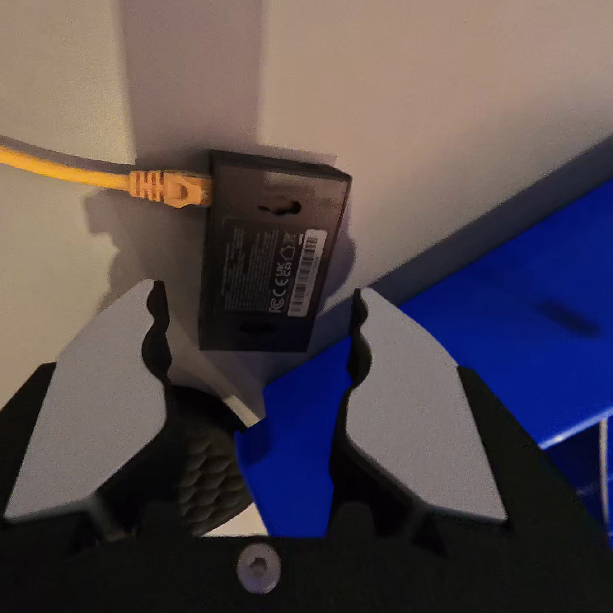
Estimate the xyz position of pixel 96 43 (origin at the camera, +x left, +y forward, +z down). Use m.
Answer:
(0.071, 0.117, -0.089)

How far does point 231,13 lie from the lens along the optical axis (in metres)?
0.126

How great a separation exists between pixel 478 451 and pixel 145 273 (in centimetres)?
14.4

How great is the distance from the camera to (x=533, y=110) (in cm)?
18.0

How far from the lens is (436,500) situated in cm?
6.3

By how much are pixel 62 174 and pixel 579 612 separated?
0.168 meters

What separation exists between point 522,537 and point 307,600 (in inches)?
1.43

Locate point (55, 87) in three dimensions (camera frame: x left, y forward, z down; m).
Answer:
(0.088, 0.118, -0.076)

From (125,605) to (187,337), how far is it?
149mm

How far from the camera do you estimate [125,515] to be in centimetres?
6.1

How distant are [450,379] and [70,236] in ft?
0.490

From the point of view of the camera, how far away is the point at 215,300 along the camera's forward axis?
0.493ft

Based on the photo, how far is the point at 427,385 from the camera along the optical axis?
87 millimetres

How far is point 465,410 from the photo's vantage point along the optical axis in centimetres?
8.2

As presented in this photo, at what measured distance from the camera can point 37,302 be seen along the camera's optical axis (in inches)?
5.89

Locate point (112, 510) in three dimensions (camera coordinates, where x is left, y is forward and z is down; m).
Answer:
(0.033, 0.057, 0.035)

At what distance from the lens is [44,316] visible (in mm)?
153

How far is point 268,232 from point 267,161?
0.089 feet
